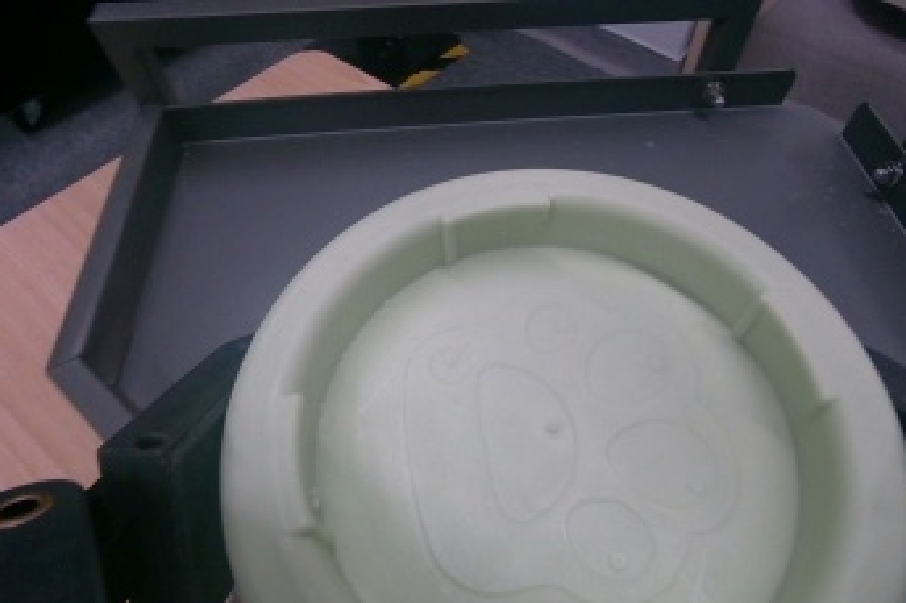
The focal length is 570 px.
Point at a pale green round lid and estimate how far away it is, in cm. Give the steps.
Location: (564, 438)
Endpoints: (233, 400), (888, 400)
Size in pixels = 888 - 233 = 655 px
True size ≈ 7.5 cm
Distance = focal length * true size / size in pixels = 570 * 7.5 / 655 = 6.5 cm
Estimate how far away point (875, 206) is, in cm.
23.0
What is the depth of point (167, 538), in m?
0.059
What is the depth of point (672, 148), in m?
0.247
